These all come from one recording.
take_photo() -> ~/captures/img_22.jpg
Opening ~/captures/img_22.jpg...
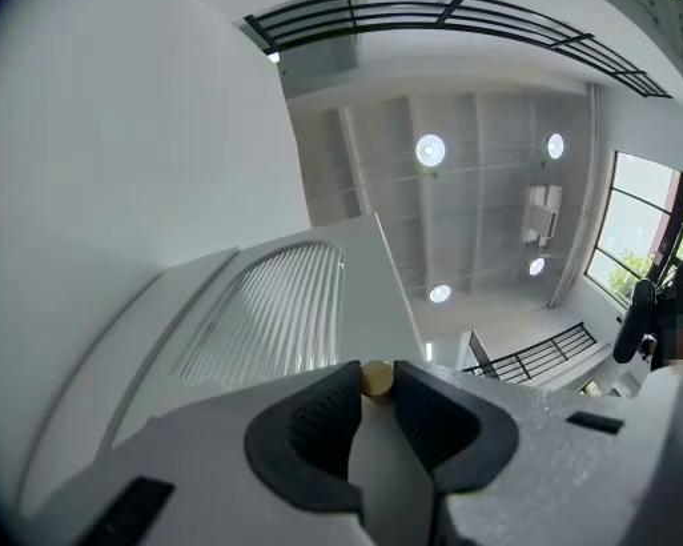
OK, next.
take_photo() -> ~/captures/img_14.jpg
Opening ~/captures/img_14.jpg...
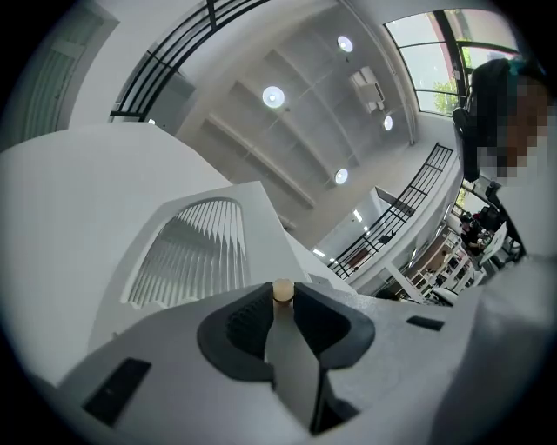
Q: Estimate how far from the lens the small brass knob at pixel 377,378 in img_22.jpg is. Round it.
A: About 0.1 m.
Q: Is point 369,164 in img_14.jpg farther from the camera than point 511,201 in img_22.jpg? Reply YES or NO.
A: YES.
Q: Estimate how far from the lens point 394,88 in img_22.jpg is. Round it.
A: About 2.7 m.
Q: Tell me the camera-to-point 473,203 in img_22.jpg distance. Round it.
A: About 4.0 m.
